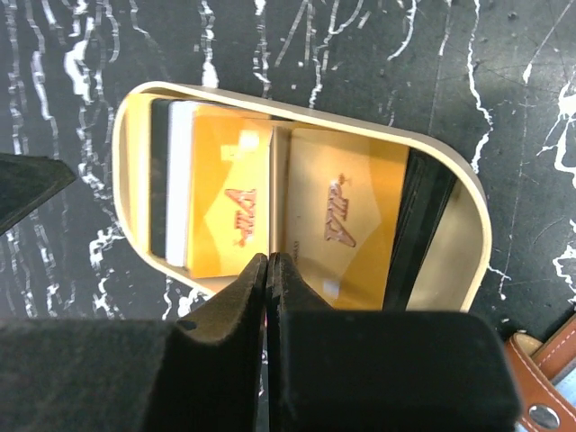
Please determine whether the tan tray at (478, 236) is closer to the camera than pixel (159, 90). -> Yep
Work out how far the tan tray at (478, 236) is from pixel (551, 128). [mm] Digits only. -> 50
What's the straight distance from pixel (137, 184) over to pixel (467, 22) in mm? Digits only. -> 171
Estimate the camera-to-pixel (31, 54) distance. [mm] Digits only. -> 281
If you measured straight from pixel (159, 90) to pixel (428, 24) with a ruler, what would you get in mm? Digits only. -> 126
